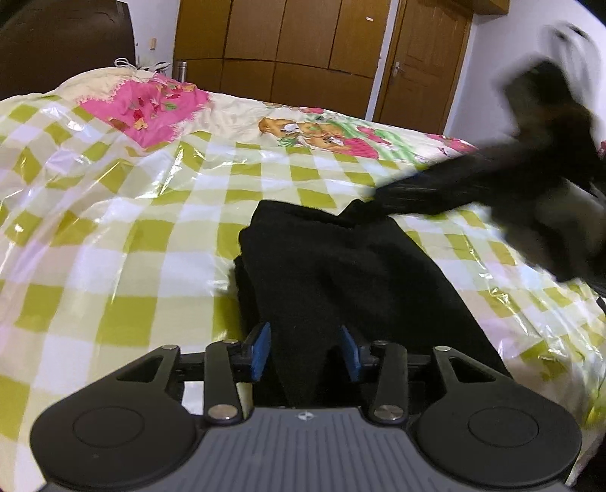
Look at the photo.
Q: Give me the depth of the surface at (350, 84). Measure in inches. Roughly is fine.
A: 78
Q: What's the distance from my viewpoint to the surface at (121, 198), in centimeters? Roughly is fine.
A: 32
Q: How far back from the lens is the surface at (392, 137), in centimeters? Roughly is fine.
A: 89
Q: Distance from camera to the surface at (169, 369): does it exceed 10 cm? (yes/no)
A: no
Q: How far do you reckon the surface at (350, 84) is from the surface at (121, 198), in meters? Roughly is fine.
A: 2.24
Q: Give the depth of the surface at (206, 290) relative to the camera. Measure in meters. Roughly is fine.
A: 0.25
